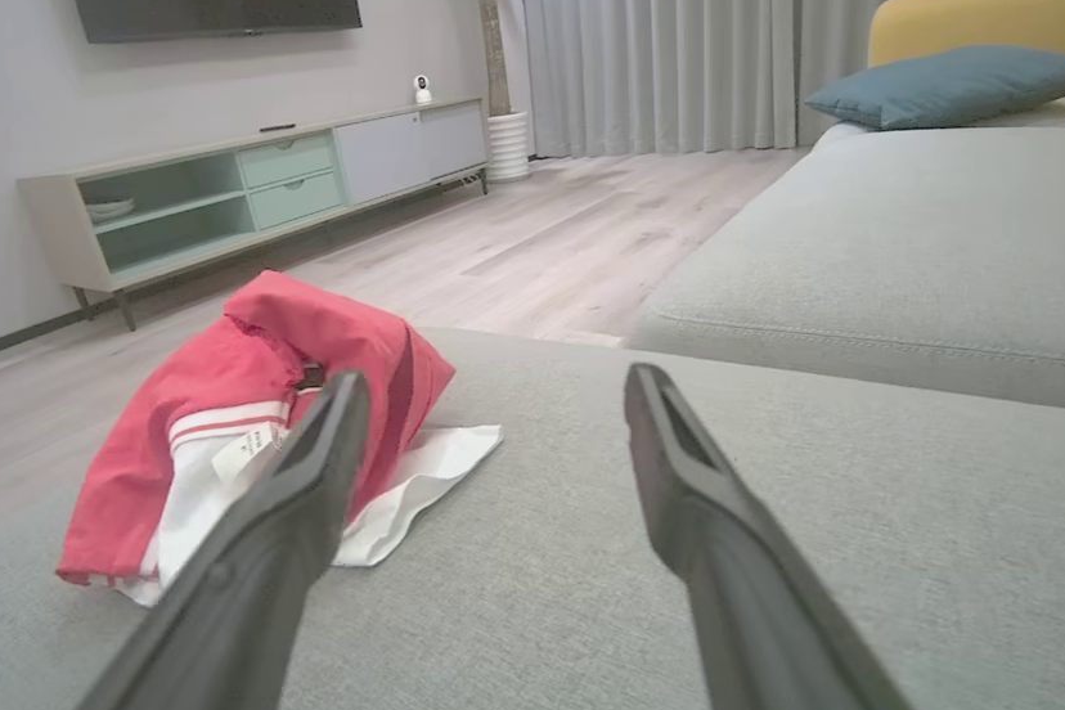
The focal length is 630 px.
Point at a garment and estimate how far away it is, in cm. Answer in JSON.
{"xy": [221, 399], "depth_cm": 33.7}
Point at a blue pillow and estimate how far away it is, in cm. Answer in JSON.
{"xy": [958, 88], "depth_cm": 133.0}
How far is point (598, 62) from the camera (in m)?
3.856
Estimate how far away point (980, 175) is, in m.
0.872
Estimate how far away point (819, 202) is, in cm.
85.2
